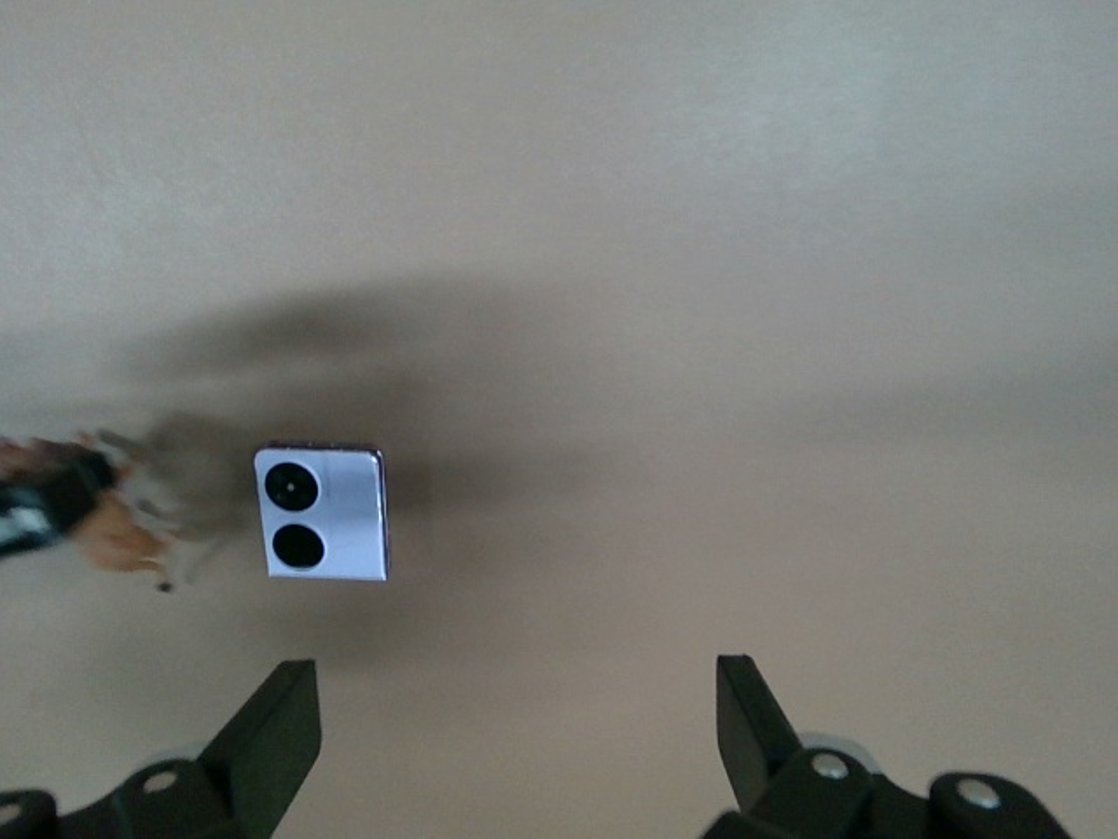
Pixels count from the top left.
The real width of the phone is roughly 0.076 metres.
